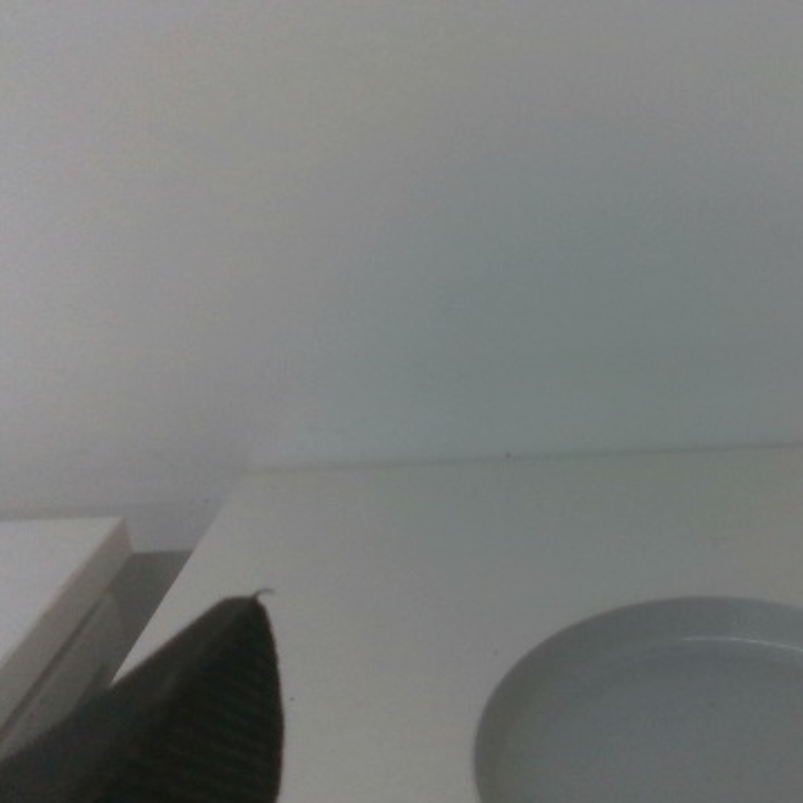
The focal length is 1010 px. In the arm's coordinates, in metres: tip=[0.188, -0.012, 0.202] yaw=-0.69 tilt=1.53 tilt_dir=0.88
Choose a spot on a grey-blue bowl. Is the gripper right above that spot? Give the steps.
Grey-blue bowl: pixel (699, 703)
Spot straight below the gripper: below the picture
Error right in the picture ≈ 0.056 m
Error up in the picture ≈ 0.238 m
Picture right, in the arm's axes = (cos(yaw), sin(yaw)) = (cos(-0.69), sin(-0.69)) = (0.771, -0.637)
Picture up, in the arm's axes = (-sin(yaw), cos(yaw)) = (0.637, 0.771)
Move = error right × picture right + error up × picture up = 0.056 × (0.771, -0.637) + 0.238 × (0.637, 0.771) = (0.195, 0.148) m
Target = tip + move = (0.188, -0.012) + (0.195, 0.148) = (0.383, 0.136) m
Distance to move = √(0.195² + 0.148²) = 0.245 m
Lined up (within 0.02 m)? 0.245 ≥ 0.02, so no
